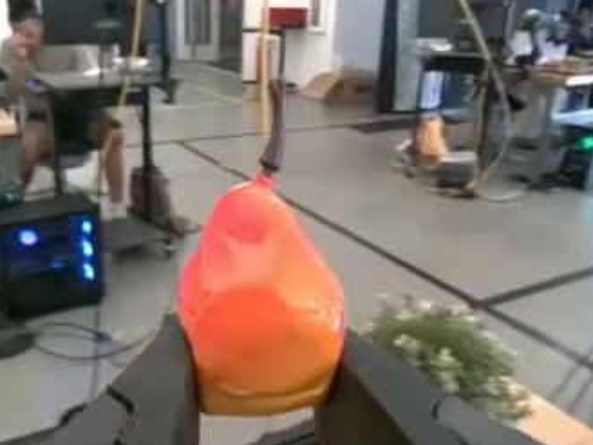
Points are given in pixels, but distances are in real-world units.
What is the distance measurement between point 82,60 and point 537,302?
2.61 meters

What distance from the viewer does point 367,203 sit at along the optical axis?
4.50 m

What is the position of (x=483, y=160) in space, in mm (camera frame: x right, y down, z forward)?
(1534, -518, 5218)

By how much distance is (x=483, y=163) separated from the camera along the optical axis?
17.078 feet

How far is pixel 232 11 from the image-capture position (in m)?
6.42

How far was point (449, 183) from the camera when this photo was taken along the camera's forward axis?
5038 mm

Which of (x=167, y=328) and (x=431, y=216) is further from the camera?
(x=431, y=216)

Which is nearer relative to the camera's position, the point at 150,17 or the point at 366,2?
the point at 150,17

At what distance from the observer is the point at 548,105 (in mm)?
5157

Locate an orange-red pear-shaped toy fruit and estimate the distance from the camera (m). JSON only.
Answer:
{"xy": [261, 299], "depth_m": 0.086}

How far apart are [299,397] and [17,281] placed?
2759 millimetres

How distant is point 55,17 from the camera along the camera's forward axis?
2498 mm

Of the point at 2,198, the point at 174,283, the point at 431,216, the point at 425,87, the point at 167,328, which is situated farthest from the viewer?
the point at 425,87

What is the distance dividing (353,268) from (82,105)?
1.75 meters

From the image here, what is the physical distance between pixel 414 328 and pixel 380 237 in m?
3.25

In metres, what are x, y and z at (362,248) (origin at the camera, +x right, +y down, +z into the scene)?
(0.387, 0.164, 3.710)

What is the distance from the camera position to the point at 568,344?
9.382ft

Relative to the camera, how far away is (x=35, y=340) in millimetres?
2418
